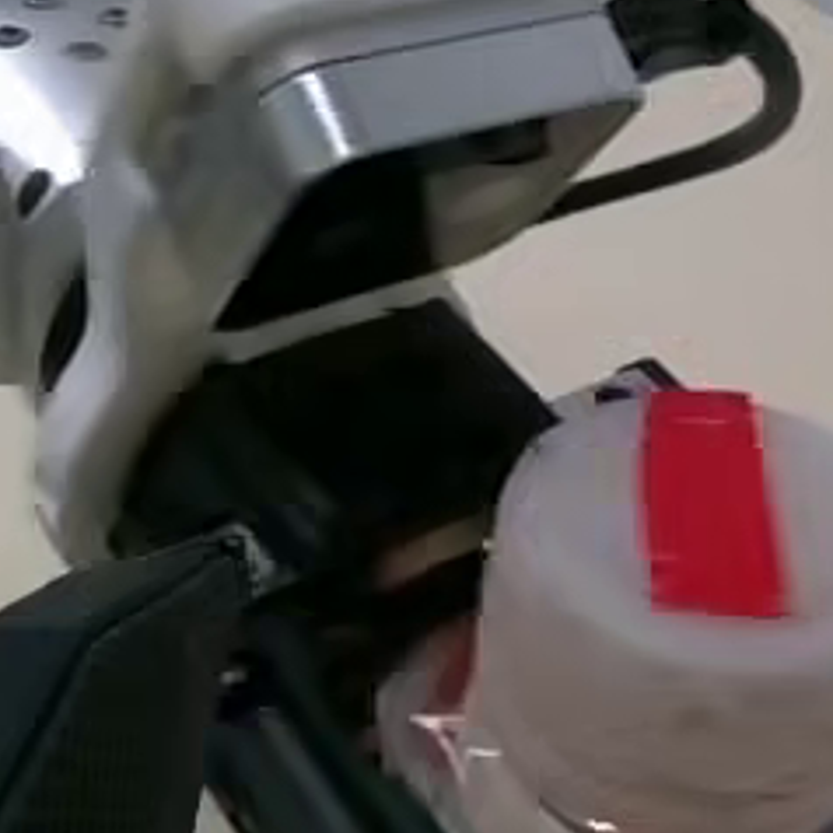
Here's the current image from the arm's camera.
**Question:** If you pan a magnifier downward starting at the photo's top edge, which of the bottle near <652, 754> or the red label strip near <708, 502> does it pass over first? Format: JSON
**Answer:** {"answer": "the red label strip"}

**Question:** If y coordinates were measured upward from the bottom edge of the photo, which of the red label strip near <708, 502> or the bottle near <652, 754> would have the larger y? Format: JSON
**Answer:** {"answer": "the red label strip"}

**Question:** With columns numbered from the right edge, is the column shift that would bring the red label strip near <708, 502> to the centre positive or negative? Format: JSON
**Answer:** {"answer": "positive"}

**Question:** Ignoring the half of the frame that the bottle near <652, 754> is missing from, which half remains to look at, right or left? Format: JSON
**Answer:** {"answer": "right"}

